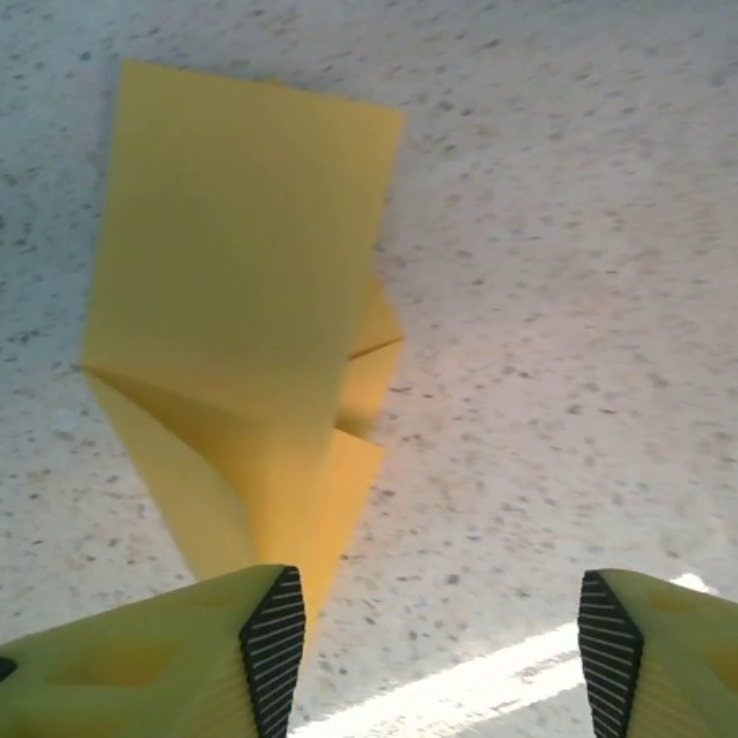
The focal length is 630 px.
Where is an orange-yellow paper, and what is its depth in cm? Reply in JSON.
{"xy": [243, 342], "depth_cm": 20.9}
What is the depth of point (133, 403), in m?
0.20
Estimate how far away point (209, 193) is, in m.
0.21
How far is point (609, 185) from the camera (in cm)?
22.0
